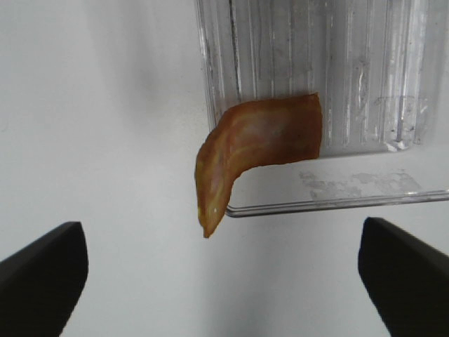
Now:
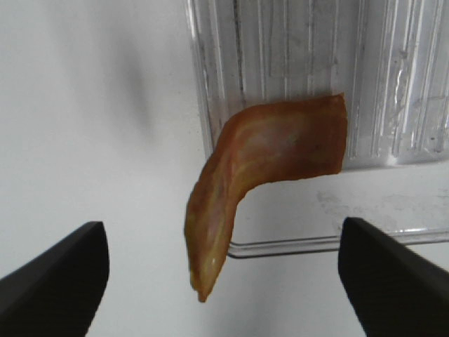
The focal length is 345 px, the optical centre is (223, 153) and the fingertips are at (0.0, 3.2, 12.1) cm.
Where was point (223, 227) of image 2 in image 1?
[223, 189]
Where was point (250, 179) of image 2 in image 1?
[244, 161]
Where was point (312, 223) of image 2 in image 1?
[294, 193]
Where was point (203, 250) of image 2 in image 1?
[207, 195]
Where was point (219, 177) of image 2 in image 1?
[220, 148]
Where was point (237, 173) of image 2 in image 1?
[234, 154]
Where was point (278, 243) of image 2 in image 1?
[266, 207]
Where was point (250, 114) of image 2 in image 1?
[244, 107]
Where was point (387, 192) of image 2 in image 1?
[355, 171]
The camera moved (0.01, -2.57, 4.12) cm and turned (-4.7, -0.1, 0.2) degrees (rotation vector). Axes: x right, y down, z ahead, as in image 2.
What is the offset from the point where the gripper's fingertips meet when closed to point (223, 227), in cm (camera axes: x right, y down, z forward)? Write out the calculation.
Match in image 1: (223, 189)
Lens distortion: small
Corrected for the turn = (223, 189) rotated by (4.7, 0.1, -0.2) degrees = (224, 161)
Parallax in y = 161 - 227 = -66 px
Pixels from centre = 161 - 153 = 8 px
Depth = (focal length · move down - pixels from centre · move ahead) / parallax = (345 · (-2.57) - 8 · 4.12) / (-66) = (-886.65 - 32.96) / (-66) = -919.61 / (-66) = 13.9 cm
Right of the camera = (x - centre x) · depth / focal length = (223 - 223) · 13.9 / 345 = 0.0 cm
Down from the camera = (y - centre y) · depth / focal length = (227 - 153) · 13.9 / 345 = 3.0 cm
From the fingertips = (right, down, depth) - fingertips = (0.0, 3.0, 13.9) - (0.0, 3.2, 12.1) = (0.0, -0.2, 1.8) cm
Between the fingers? no
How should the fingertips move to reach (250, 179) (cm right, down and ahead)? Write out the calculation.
Match in image 1: (244, 161)
Lens distortion: small
Corrected for the turn = (244, 161) rotated by (4.7, 0.1, -0.2) degrees = (245, 133)
Parallax in y = 133 - 179 = -46 px
Pixels from centre = 133 - 153 = -20 px
Depth = (focal length · move down - pixels from centre · move ahead) / parallax = (345 · (-2.57) - (-20) · 4.12) / (-46) = (-886.65 - (-82.4)) / (-46) = -804.25 / (-46) = 17.5 cm
Right of the camera = (x - centre x) · depth / focal length = (250 - 223) · 17.5 / 345 = 1.4 cm
Down from the camera = (y - centre y) · depth / focal length = (179 - 153) · 17.5 / 345 = 1.3 cm
From the fingertips = (right, down, depth) - fingertips = (1.4, 1.3, 17.5) - (0.0, 3.2, 12.1) = (1.4, -1.9, 5.4) cm
Between the fingers? no
